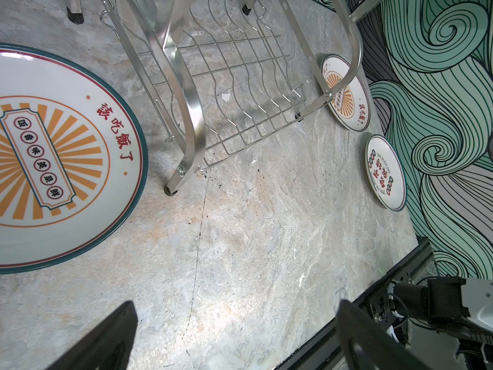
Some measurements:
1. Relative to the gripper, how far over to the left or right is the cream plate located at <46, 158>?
19.1 centimeters to the left
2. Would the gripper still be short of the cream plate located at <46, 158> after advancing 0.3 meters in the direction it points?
no
